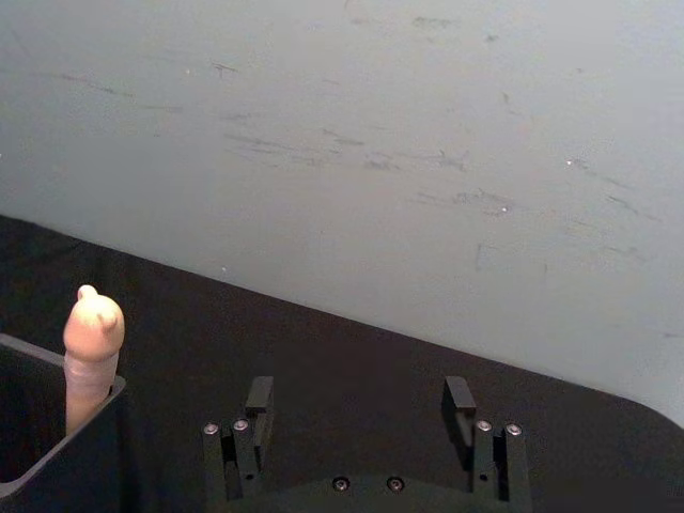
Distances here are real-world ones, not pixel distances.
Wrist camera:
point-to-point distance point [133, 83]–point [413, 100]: 27.0 cm.
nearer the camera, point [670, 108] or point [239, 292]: Point [670, 108].
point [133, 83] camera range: 40.6 cm.
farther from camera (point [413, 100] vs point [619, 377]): Point [619, 377].
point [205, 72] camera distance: 38.4 cm.
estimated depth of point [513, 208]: 37.0 cm.
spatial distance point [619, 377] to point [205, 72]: 49.6 cm.
